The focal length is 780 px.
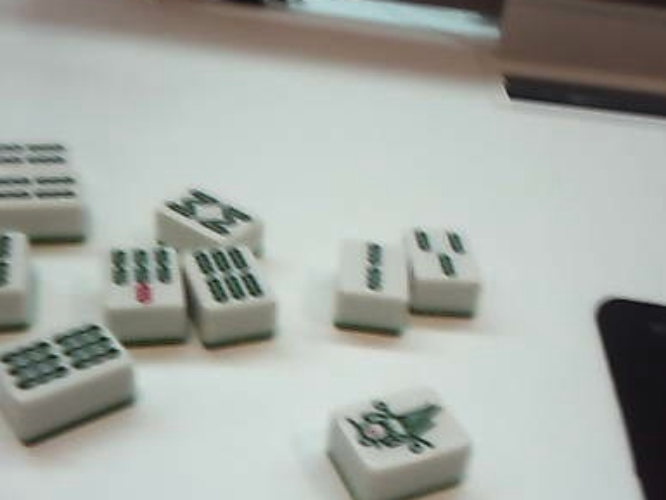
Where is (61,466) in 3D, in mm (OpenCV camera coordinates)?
(-95, 76, 275)

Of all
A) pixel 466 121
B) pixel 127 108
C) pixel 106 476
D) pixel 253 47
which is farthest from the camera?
pixel 253 47

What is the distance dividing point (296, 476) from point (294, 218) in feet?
0.584

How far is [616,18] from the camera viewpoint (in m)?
0.662

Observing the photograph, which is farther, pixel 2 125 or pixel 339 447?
pixel 2 125

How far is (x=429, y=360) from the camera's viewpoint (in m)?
0.345

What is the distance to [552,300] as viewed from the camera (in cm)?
39.4

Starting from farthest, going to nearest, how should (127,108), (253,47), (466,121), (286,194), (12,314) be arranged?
(253,47), (466,121), (127,108), (286,194), (12,314)

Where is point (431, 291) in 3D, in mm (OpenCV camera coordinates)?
(46, 19, 364)

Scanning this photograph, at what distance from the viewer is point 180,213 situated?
1.246 ft

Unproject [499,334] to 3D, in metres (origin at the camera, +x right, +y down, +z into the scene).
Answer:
(0.078, 0.040, 0.366)

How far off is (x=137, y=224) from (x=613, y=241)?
265 millimetres

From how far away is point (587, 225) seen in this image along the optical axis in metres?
0.462

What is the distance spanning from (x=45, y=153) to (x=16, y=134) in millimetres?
76

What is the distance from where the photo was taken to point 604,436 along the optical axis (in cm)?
31.7

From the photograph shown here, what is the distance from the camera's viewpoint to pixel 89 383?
28.4 centimetres

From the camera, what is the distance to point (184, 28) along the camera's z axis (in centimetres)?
65.1

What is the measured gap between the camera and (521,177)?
1.653 ft

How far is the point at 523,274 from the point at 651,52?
0.363 m

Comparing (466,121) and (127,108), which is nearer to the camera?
(127,108)

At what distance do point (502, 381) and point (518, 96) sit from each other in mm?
336

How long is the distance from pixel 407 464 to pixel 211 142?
11.20 inches
